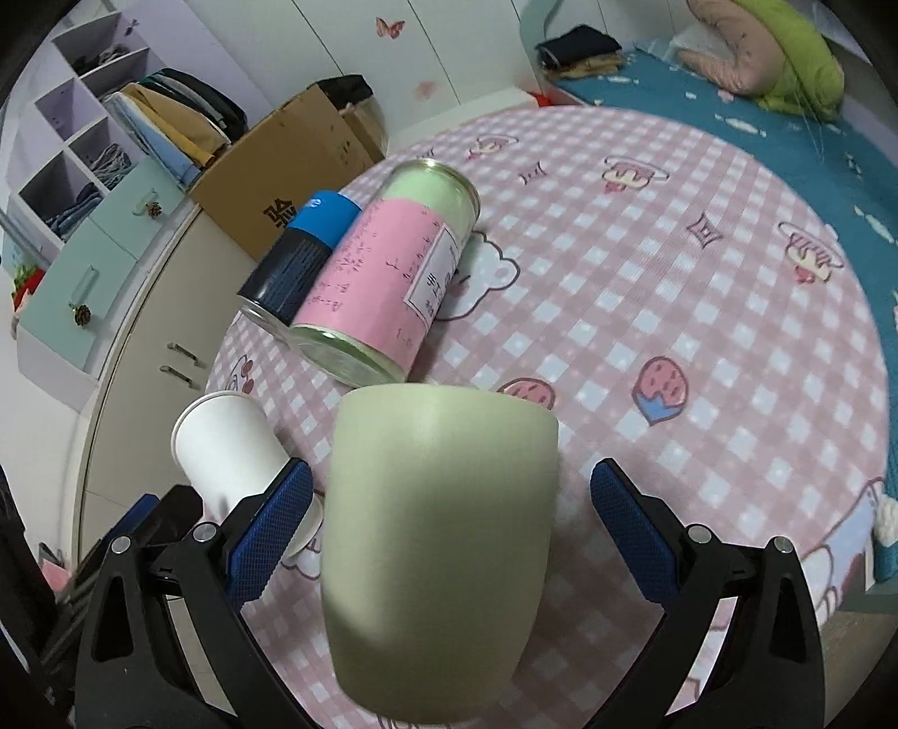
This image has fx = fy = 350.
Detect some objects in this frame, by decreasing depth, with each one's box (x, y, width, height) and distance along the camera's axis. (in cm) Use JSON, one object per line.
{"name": "cardboard box", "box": [341, 98, 47, 64], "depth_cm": 104.5}
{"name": "folded black clothing", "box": [318, 74, 55, 36], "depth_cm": 95.3}
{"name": "cardboard box", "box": [190, 86, 184, 174], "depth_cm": 72.7}
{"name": "black and blue can", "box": [238, 191, 123, 152], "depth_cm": 21.1}
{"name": "white paper cup", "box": [171, 391, 118, 131], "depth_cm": 15.3}
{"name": "pink can", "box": [289, 159, 191, 228], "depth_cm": 14.9}

